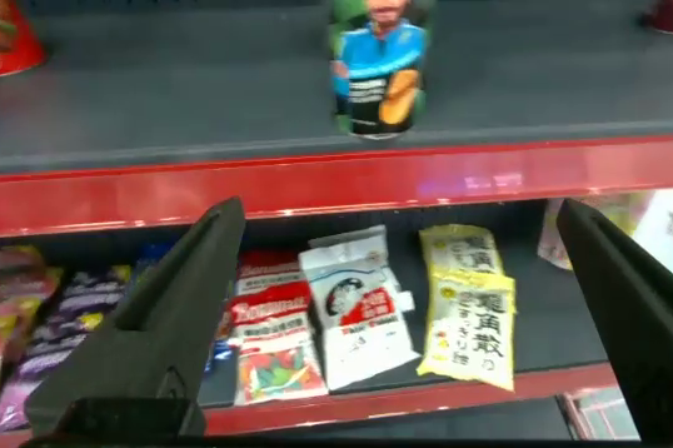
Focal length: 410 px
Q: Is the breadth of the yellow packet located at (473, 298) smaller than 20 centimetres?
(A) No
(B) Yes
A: (B) Yes
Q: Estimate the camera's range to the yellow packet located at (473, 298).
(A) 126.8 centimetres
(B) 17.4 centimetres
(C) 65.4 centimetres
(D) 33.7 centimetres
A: (C) 65.4 centimetres
